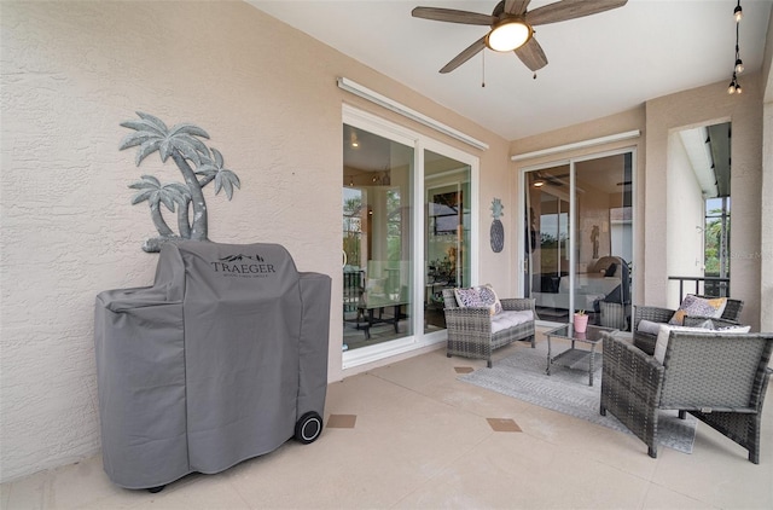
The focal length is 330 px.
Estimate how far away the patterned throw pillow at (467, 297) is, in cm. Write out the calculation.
Endpoints: (454, 297), (480, 297)
Real span: about 31.6 cm
Span in pixels = 480 - 454 = 26 px
Distance from the camera = focal length * real span / span in pixels = 330 * 31.6 / 26 = 401.1 cm
